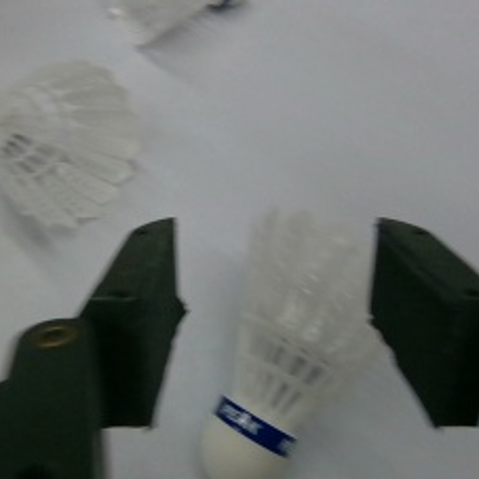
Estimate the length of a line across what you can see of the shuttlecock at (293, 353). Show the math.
True size ≈ 4.3 cm
Edges: (236, 339), (357, 369)
Size in pixels = √((357 - 236)² + (369 - 339)²) = 125 px
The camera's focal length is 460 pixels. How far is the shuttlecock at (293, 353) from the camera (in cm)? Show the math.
Distance from the camera = focal length · true size / size in pixels = 460 · 4.3 / 125 = 15.8 cm
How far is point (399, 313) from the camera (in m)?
0.089
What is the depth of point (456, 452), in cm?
14.9
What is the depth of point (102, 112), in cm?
19.7
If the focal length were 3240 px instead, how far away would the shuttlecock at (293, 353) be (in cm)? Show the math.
Distance from the camera = focal length · true size / size in pixels = 3240 · 4.3 / 125 = 111.5 cm
